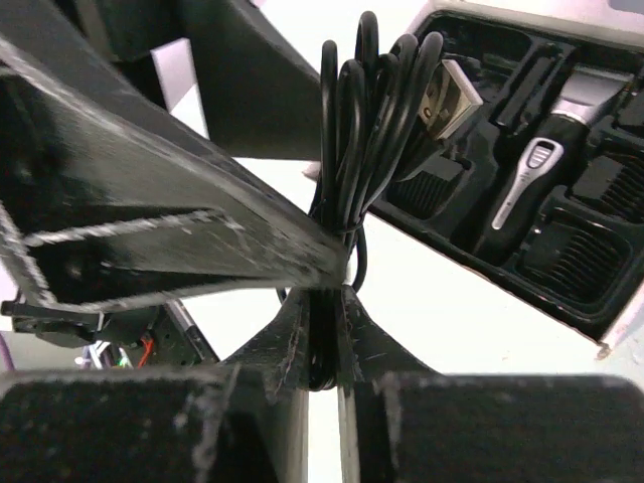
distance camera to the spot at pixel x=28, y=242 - 0.11 meters
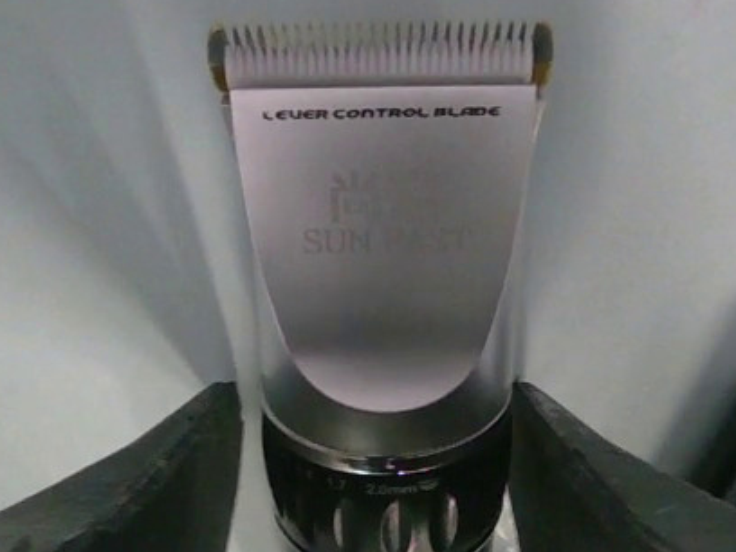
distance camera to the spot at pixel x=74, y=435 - 0.16 meters
